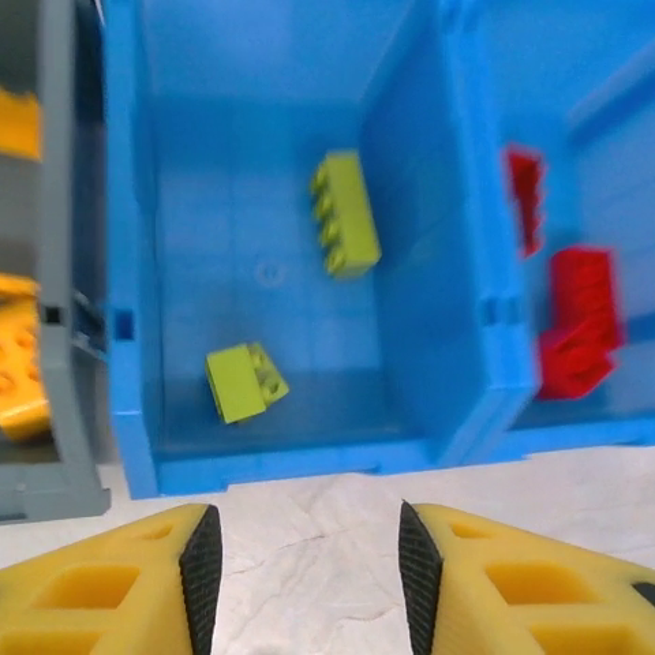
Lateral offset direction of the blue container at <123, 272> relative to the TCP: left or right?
Left.
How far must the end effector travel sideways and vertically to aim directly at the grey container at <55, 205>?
Left 9 centimeters and up 3 centimeters.
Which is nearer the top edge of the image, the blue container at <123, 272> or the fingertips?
The blue container at <123, 272>.
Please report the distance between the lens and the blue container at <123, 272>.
19 centimeters.
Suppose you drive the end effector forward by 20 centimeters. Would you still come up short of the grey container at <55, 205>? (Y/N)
N.
